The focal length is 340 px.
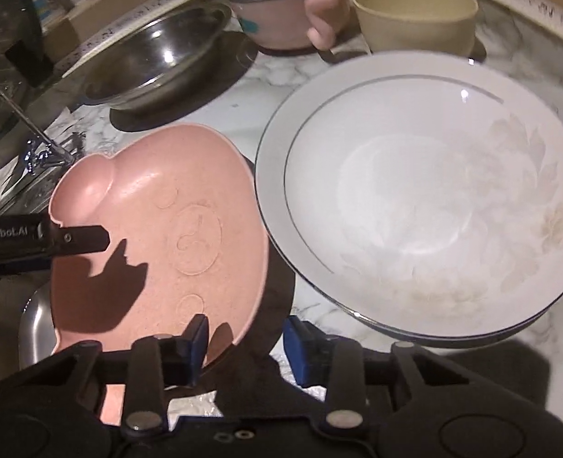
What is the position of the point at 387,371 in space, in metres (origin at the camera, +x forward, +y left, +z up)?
(0.083, -0.029, -0.038)

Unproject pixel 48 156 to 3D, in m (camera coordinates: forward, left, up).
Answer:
(0.336, 0.280, 0.091)

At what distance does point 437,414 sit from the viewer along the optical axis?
5.5 centimetres

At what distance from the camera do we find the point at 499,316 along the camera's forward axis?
12.4cm

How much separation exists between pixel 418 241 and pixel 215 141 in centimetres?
14.6

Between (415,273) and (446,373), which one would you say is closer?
(446,373)

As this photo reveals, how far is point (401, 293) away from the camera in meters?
0.161

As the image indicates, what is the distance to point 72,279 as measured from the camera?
20.2 cm

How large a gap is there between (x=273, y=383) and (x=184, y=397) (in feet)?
0.174

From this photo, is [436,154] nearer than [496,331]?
No

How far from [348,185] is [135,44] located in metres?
0.353

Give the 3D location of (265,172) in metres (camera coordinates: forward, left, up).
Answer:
(0.196, 0.009, 0.033)

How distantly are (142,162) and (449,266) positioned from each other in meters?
0.235

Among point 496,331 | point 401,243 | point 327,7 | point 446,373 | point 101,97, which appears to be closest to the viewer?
point 446,373

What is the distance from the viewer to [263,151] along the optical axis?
0.203 m

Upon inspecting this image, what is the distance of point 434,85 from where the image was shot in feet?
0.722

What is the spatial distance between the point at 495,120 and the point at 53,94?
53.3 centimetres

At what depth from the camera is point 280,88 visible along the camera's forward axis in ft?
0.965

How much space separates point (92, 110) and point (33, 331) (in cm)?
34.4

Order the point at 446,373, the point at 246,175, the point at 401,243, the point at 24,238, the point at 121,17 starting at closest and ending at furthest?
the point at 446,373 → the point at 24,238 → the point at 401,243 → the point at 246,175 → the point at 121,17

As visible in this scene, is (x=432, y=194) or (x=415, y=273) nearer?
(x=415, y=273)

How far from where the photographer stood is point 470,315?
0.438 ft

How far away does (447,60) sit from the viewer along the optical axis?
213mm
